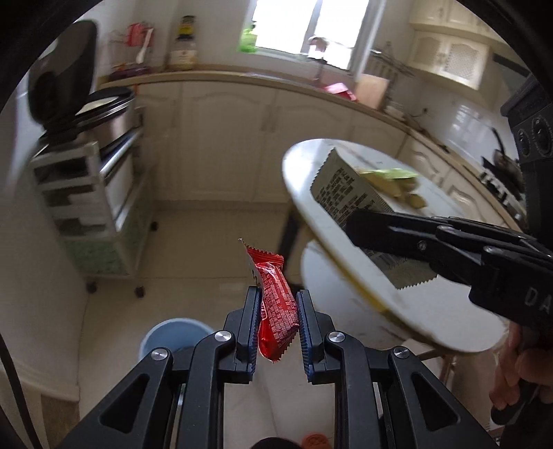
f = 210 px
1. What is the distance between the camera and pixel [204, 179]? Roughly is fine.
42 inches
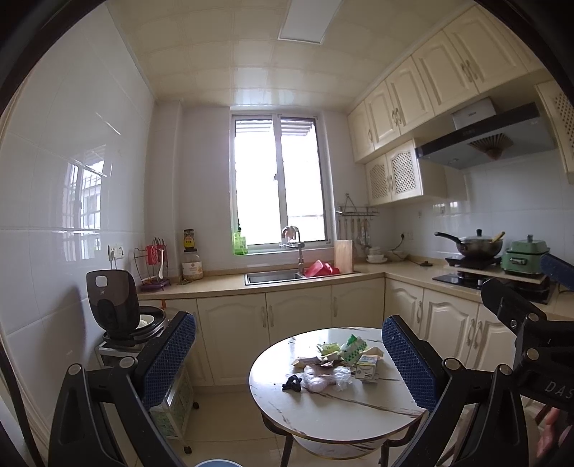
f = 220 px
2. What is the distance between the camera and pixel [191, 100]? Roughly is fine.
63 inches
